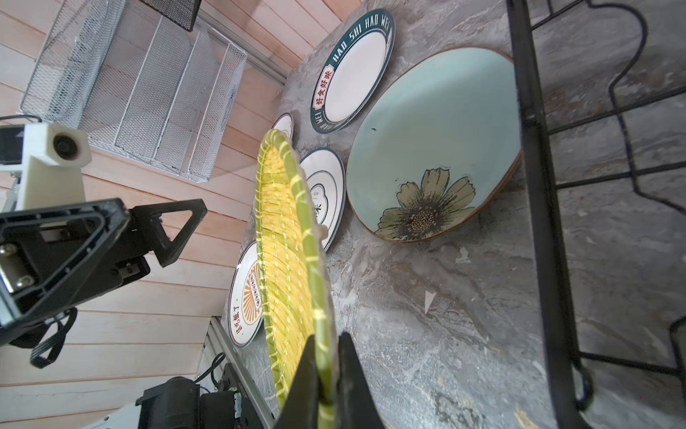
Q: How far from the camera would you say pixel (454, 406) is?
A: That's 7.2 in.
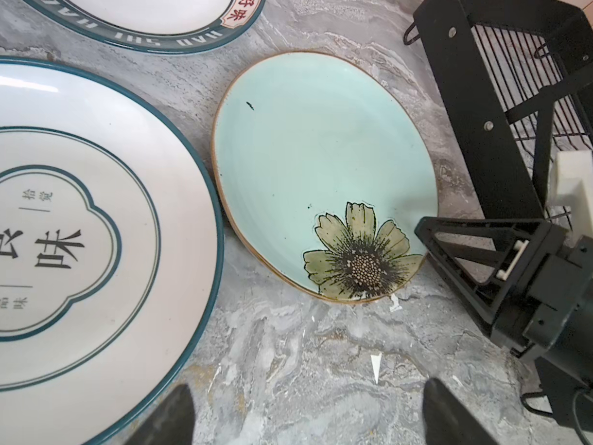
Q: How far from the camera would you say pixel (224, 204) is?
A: That's 8.4 in.
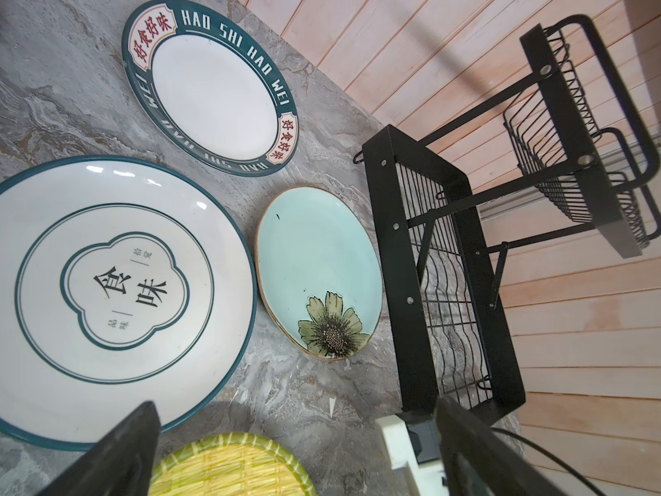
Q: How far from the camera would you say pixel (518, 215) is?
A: That's 32.6 in.
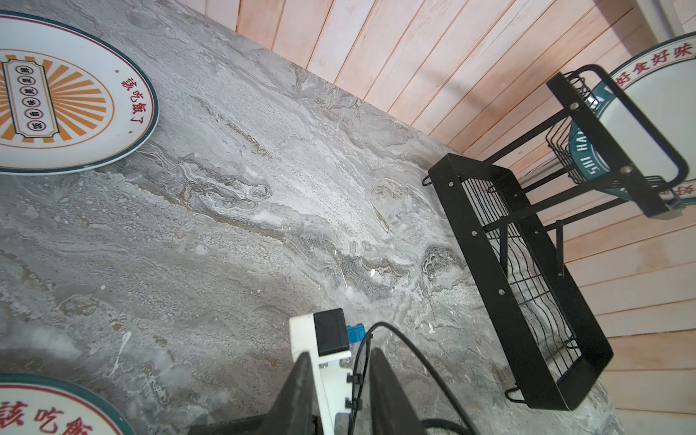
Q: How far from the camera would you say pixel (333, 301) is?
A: That's 11.8 in.
